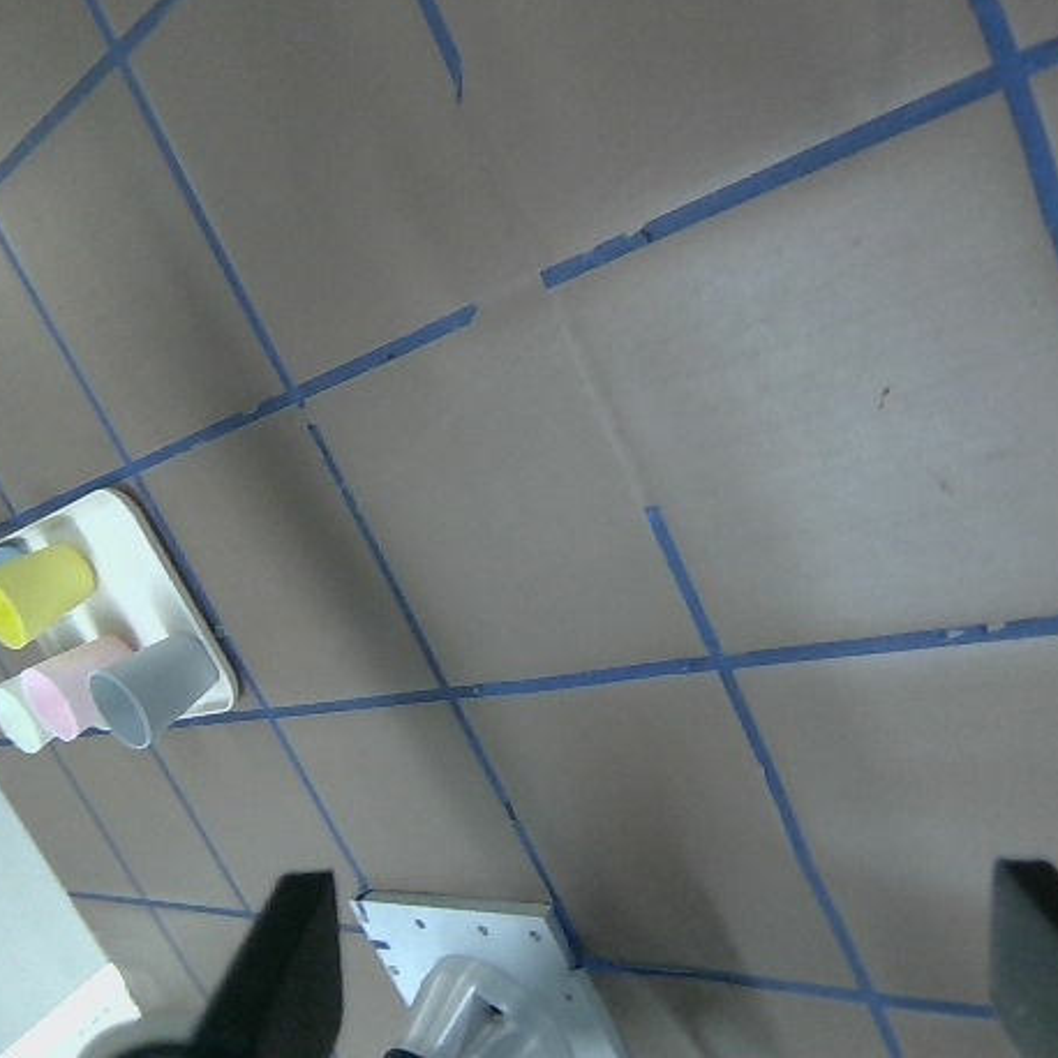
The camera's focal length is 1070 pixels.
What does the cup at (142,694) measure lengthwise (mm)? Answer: 103
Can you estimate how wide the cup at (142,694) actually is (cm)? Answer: 6.2
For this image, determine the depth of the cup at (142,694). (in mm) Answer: 875
